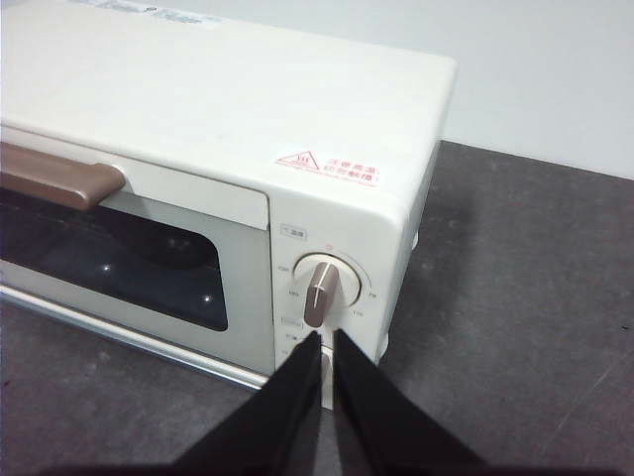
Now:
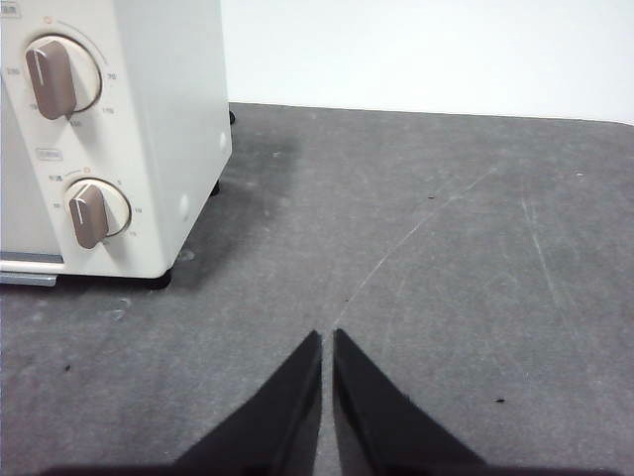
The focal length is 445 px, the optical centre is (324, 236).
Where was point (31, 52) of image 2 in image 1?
[314, 287]
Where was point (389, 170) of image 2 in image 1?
[578, 271]
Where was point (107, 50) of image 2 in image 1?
[376, 279]
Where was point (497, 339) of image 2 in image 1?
out of view
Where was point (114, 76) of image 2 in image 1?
[374, 295]
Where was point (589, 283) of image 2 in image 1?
out of view
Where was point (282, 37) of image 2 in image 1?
[478, 78]
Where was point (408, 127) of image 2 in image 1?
[602, 201]
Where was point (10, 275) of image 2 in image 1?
[227, 375]
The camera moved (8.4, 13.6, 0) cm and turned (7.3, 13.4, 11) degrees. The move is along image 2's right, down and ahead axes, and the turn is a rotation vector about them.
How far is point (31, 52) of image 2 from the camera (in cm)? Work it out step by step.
In image 1: (314, 287)
Lens distortion: small
With the camera's turn undone = (314, 287) rotated by (-7.3, -13.4, -11) degrees = (223, 359)
Disparity in y = 359 - 52 = 307 px
Pixels from centre = 359 - 236 = 123 px
Depth = (focal length * move down - pixels from centre * move ahead) / disparity = (445 * 13.6 - 123 * 0) / 307 = (6052 - 0) / 307 = 6052 / 307 = 19.7 cm
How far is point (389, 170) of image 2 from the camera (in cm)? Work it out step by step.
In image 1: (578, 271)
Lens distortion: small
With the camera's turn undone = (578, 271) rotated by (-7.3, -13.4, -11) degrees = (464, 287)
Disparity in y = 287 - 170 = 117 px
Pixels from centre = 287 - 236 = 51 px
Depth = (focal length * move down - pixels from centre * move ahead) / disparity = (445 * 13.6 - 51 * 0) / 117 = (6052 - 0) / 117 = 6052 / 117 = 51.7 cm
